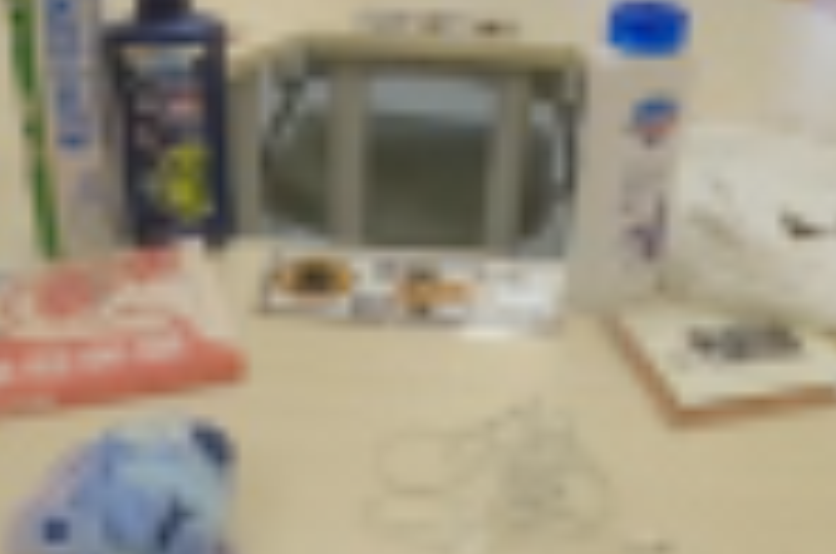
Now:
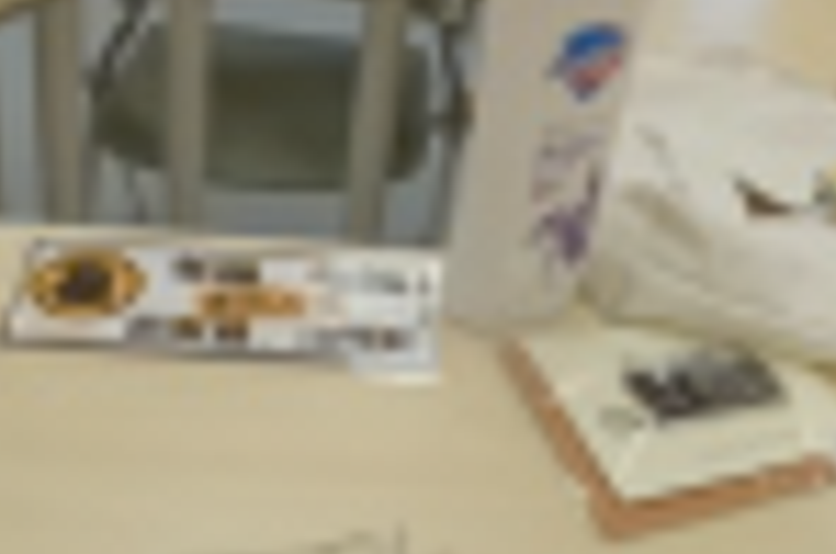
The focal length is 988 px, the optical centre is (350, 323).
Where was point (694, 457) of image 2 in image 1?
[733, 383]
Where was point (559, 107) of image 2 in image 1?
[633, 153]
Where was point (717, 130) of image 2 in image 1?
[769, 175]
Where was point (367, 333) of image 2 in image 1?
[512, 312]
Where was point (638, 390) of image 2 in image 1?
[697, 344]
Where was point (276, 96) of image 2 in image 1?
[423, 169]
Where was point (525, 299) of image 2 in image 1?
[618, 287]
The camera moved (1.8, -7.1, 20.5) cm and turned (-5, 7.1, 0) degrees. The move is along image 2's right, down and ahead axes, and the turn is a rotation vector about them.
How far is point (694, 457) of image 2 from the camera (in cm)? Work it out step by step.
Same point in image 1: (733, 383)
Lens distortion: too large to triangulate
Depth ≈ 39.0 cm
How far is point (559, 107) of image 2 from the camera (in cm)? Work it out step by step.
Same point in image 1: (633, 153)
Lens distortion: too large to triangulate
Depth ≈ 38.7 cm
